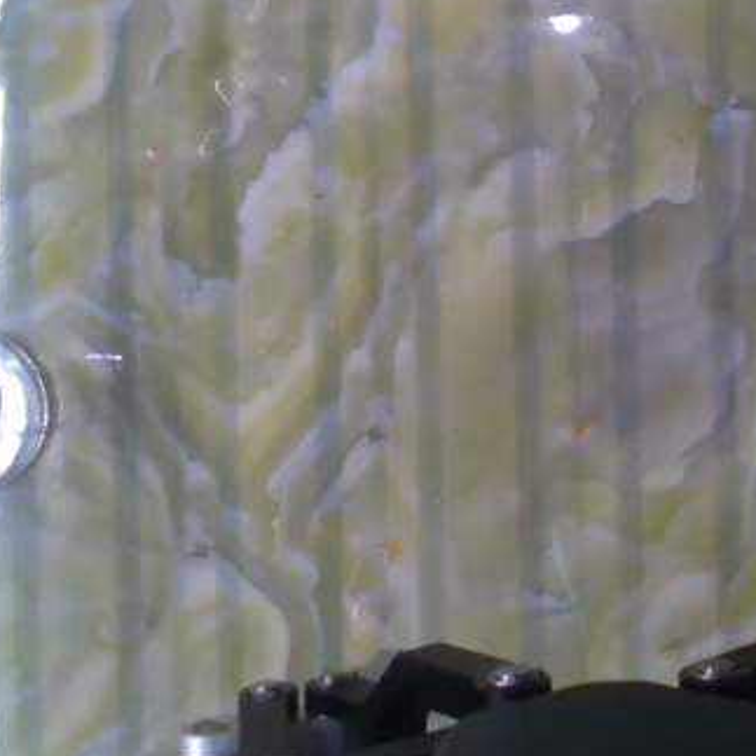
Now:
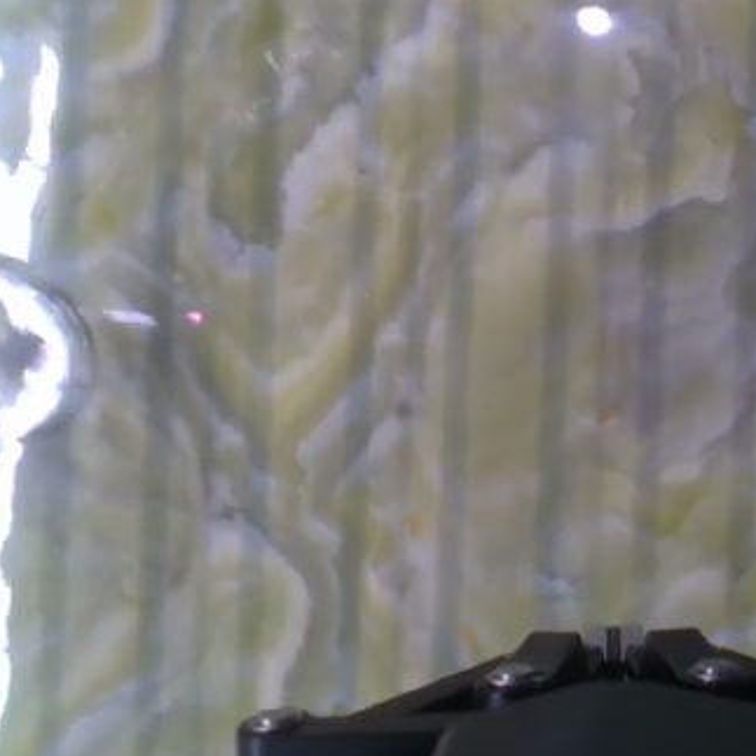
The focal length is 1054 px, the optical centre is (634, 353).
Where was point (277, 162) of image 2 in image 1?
[231, 195]
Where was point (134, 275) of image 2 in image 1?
[92, 317]
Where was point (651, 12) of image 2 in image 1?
[604, 16]
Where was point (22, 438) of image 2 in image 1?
out of view
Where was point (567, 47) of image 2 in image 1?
[521, 57]
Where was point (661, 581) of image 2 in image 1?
[649, 589]
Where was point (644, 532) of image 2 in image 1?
[632, 543]
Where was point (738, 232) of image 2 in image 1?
[706, 231]
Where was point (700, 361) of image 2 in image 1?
[677, 365]
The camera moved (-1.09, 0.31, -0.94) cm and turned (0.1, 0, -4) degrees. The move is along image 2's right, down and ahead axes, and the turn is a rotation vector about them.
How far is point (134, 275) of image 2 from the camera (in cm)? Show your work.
Match in image 1: (92, 317)
Lens distortion: small
Without the rotation = (92, 317) rotated by (-0.1, 0, 4) degrees = (96, 281)
Disparity in x = 96 - 134 = -38 px
Pixels from centre = 96 - 634 = -538 px
Depth = (focal length × move right - pixels from centre × move ahead) / disparity = (1054 × (-1.09) - (-538) × (-0.94)) / (-38) = (-1148.86 - 505.72) / (-38) = -1654.58 / (-38) = 43.5 cm
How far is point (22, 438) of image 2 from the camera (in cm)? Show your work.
Match in image 1: out of view, so can't triangulate
Depth by eye ≈ 43.0 cm
